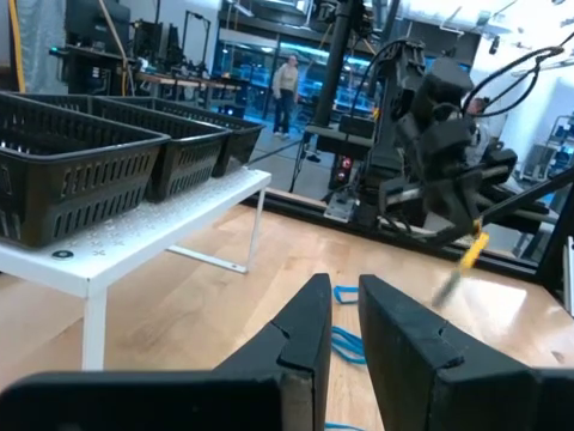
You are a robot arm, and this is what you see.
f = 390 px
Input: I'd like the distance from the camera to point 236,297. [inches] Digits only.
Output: 18.0
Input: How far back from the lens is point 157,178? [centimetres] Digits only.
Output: 28.7
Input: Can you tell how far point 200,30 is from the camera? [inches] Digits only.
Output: 158.8
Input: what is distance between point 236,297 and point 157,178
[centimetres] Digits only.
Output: 21.2
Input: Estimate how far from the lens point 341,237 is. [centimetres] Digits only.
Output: 72.8
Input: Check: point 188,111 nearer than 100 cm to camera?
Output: yep
